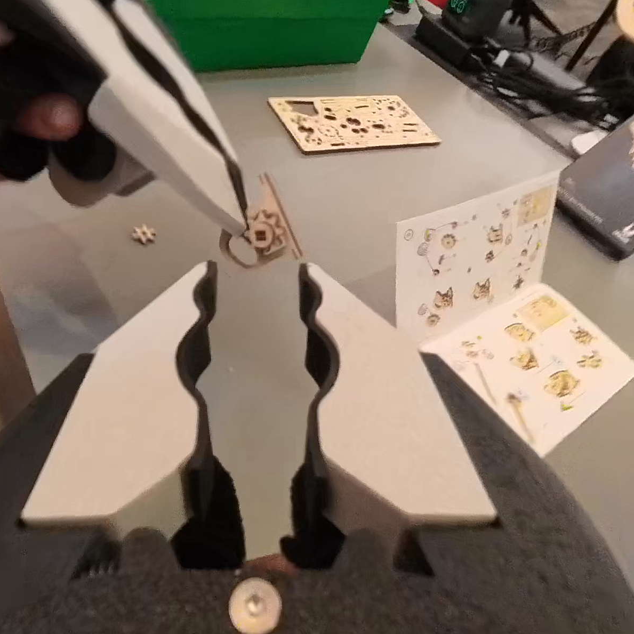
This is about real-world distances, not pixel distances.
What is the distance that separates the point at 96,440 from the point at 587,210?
46.0 centimetres

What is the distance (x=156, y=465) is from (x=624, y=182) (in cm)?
47.1

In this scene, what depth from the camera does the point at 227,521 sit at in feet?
0.65

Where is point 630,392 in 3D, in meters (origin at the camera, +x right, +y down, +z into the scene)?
(0.210, 0.051, 0.325)

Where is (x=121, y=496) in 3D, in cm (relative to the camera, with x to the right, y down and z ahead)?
(-3.0, 2.7, 6.2)

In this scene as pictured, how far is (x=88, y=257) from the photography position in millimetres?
261

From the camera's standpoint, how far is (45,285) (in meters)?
0.24

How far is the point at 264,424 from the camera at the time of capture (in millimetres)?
232

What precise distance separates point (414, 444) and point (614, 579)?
0.095ft

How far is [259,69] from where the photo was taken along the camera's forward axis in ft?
1.54

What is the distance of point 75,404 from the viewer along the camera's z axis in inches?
3.00

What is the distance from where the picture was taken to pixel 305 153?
394 millimetres

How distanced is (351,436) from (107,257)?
24.5cm

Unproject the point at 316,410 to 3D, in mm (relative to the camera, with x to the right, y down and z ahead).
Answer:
(-1, 17, 81)

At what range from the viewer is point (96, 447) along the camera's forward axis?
0.226ft

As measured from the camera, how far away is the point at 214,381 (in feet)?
0.78
